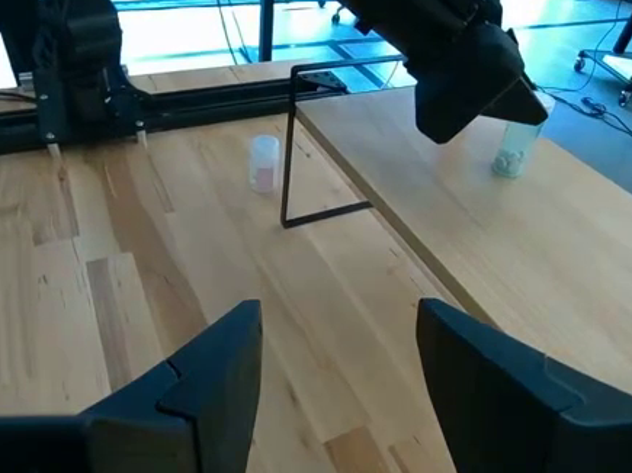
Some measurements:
measured distance the spot at pixel (314,25) to the spot at pixel (135,192) (inches) ... 123.8
lens-to-spot at pixel (119,80) distance (inches) ... 23.5
measured depth of the spot at pixel (135,192) (inches) ... 21.0
farther target (the spot at pixel (114,51), the spot at pixel (214,92)) ... spot at pixel (214,92)
depth at the spot at pixel (459,182) (inches) ... 14.0
